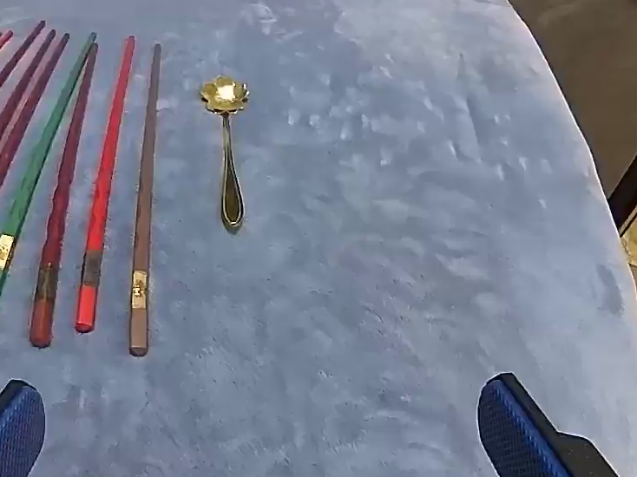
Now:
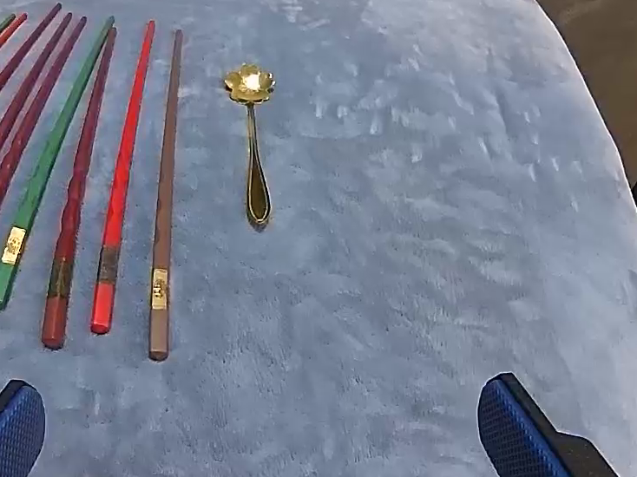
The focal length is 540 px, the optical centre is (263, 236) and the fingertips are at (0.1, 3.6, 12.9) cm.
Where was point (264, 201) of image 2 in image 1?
[238, 206]
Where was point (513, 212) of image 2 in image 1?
[481, 212]
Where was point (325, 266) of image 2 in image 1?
[297, 267]
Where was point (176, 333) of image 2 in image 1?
[155, 332]
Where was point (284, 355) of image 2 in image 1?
[257, 351]
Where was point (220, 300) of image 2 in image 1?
[198, 302]
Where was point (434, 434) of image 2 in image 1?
[401, 422]
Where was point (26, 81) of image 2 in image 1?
[12, 97]
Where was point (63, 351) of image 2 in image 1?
[50, 350]
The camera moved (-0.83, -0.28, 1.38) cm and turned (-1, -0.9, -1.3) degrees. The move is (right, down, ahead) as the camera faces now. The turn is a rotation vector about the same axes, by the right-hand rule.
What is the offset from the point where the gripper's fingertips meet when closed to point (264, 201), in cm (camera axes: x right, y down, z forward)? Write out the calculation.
Match in image 1: (238, 206)
Lens distortion: small
With the camera's turn undone = (238, 206) rotated by (1, 0.9, 1.3) degrees = (247, 196)
Parallax in x = 247 − 264 = -17 px
Pixels from centre = 247 − 263 = -16 px
Depth = (focal length × move right − pixels from centre × move ahead) ÷ parallax = (540 × (-0.83) − (-16) × 1.38) ÷ (-17) = (-448.2 − (-22.08)) ÷ (-17) = -426.12 ÷ (-17) = 25.1 cm
Right of the camera = (x − centre x) × depth ÷ focal length = (264 − 263) × 25.1 ÷ 540 = 0.0 cm
Down from the camera = (y − centre y) × depth ÷ focal length = (201 − 236) × 25.1 ÷ 540 = -1.6 cm
From the fingertips = (right, down, depth) − fingertips = (0.0, -1.6, 25.1) − (0.1, 3.6, 12.9) = (-0.1, -5.2, 12.2) cm
Between the fingers? no
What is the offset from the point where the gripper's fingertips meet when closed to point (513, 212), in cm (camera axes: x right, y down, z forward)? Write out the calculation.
Match in image 1: (481, 212)
Lens distortion: too large to triangulate
Depth by eye ≈ 27.4 cm
Right of the camera ≈ 13.7 cm
Down from the camera ≈ -1.3 cm
From the fingertips = (right, down, depth) − fingertips = (13.7, -1.3, 27.4) − (0.1, 3.6, 12.9) = (13.6, -4.9, 14.5) cm
Between the fingers? no
